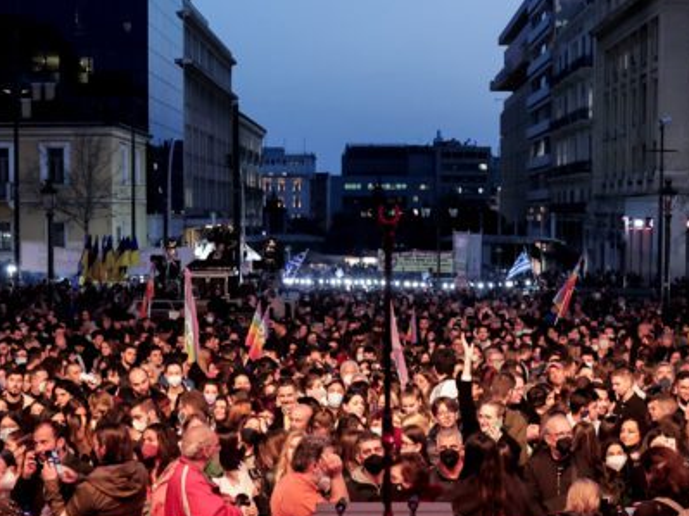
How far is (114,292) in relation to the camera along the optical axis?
38651 millimetres

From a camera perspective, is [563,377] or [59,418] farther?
[563,377]

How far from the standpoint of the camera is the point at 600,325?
2707cm

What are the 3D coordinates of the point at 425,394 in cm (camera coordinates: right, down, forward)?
(102, 172, 1498)

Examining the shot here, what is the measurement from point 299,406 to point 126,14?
2832 inches

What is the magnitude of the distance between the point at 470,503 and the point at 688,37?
54.1 metres

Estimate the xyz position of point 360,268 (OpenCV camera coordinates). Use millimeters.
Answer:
(740, 526, 56436)

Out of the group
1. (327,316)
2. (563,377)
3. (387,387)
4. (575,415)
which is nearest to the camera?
(387,387)

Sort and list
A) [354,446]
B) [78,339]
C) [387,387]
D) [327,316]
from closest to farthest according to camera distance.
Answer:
[387,387] < [354,446] < [78,339] < [327,316]

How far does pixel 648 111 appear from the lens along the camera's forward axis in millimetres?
63565

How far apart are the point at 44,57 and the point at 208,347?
64.4m

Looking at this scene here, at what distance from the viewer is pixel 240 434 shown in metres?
12.9

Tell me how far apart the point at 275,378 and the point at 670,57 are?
47.7 metres

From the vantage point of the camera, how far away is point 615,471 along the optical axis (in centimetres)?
1109

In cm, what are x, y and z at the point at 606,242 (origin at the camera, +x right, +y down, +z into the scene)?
(1641, -92, 7494)

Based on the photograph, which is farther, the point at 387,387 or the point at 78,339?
the point at 78,339

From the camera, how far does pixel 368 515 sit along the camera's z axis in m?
7.59

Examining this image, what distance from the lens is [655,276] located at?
2321 inches

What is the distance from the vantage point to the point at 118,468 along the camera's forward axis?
943cm

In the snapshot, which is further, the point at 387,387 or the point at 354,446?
the point at 354,446

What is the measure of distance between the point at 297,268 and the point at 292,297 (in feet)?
27.1

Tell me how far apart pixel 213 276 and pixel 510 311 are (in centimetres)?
778

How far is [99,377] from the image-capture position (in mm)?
17673
